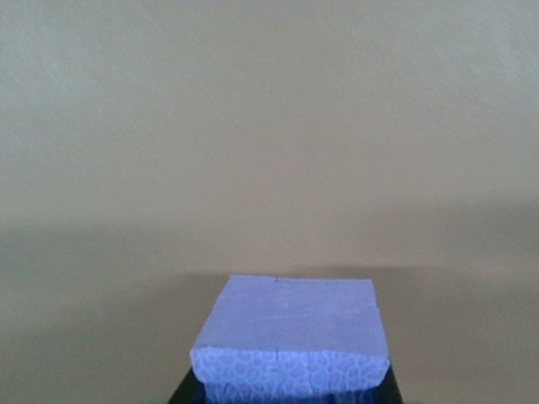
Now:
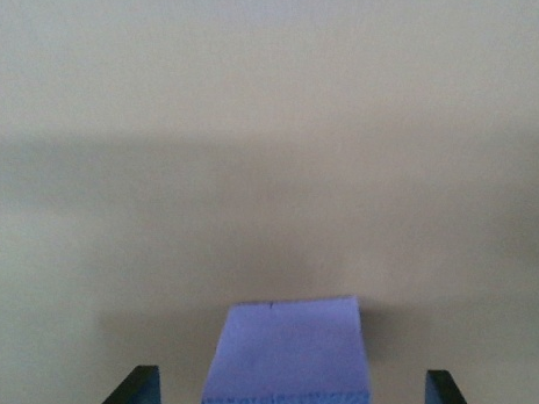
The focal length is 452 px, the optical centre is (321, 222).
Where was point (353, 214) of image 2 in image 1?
out of view
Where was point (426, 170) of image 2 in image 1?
out of view
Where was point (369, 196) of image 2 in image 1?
out of view
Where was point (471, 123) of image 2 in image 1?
out of view
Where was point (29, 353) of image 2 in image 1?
out of view
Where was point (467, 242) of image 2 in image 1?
out of view
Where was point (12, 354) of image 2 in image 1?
out of view
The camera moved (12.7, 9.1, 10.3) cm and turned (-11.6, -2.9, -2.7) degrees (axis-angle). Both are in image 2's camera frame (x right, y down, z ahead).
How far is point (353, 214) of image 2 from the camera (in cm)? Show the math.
In image 1: out of view, so can't triangulate
Depth by eye ≈ 19.9 cm
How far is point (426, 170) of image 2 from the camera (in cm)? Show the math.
In image 1: out of view, so can't triangulate
Depth by eye ≈ 19.0 cm
